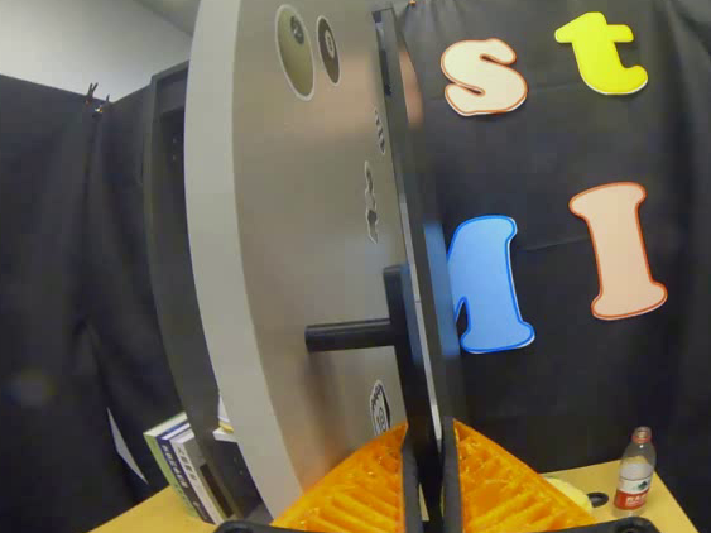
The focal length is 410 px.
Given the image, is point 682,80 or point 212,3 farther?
point 682,80

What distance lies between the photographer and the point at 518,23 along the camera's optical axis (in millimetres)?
754

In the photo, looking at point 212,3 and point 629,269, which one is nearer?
point 212,3

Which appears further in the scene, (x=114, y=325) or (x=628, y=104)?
(x=114, y=325)

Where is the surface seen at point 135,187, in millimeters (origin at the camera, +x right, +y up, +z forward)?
(-617, 238, 1009)

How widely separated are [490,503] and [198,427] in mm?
524

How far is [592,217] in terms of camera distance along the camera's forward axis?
0.71 metres

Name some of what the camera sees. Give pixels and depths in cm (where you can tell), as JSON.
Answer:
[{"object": "shoe cabinet door", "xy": [275, 206]}, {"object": "small bottle", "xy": [637, 471], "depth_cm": 43.5}, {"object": "short black handle", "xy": [350, 335], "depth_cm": 12.6}]

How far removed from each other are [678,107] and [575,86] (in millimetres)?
240

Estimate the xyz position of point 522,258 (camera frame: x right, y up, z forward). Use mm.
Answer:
(320, 18, 753)

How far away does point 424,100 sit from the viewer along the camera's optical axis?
81.0cm

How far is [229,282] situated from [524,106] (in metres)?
0.85

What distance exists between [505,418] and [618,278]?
39.7 cm

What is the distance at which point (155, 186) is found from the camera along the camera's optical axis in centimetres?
51.2

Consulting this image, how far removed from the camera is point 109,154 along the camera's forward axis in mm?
1072

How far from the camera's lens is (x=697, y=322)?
58.9cm

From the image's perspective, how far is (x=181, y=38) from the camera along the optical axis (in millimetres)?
1965

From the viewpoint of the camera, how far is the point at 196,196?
0.10 metres
